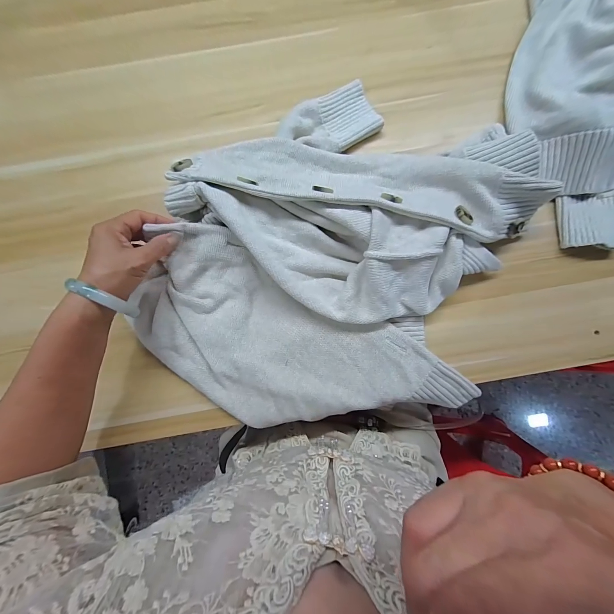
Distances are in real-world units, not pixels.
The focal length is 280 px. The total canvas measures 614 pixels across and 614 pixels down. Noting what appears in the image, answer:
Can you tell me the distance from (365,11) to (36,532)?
0.736 m

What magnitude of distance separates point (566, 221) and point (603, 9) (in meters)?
0.269

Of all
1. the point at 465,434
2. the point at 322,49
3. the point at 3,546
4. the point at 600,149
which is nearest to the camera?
the point at 3,546

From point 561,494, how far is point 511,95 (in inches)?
19.81

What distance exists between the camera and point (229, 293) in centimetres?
36.4

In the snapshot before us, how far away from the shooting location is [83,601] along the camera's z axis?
171 mm

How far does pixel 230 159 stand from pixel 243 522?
39.6 centimetres

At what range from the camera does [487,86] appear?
41.1 cm

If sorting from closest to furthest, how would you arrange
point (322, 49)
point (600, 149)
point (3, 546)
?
point (3, 546), point (600, 149), point (322, 49)

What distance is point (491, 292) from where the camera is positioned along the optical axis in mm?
384

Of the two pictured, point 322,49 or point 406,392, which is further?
point 322,49

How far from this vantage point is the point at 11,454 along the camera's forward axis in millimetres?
253

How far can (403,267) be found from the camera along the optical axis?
339mm

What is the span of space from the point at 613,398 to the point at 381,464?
1.266m

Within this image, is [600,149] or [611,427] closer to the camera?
[600,149]

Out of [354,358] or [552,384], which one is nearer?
[354,358]

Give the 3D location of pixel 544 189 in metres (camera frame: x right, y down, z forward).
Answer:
(0.275, -0.137, 0.322)

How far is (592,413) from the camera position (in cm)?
103.7

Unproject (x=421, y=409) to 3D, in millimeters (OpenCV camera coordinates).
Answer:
(195, 175, 474)

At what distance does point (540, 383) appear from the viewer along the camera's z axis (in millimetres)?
1042

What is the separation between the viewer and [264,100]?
432 millimetres

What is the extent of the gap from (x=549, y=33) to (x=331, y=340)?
513 millimetres

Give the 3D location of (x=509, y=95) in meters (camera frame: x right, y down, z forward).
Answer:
(0.290, -0.303, 0.398)
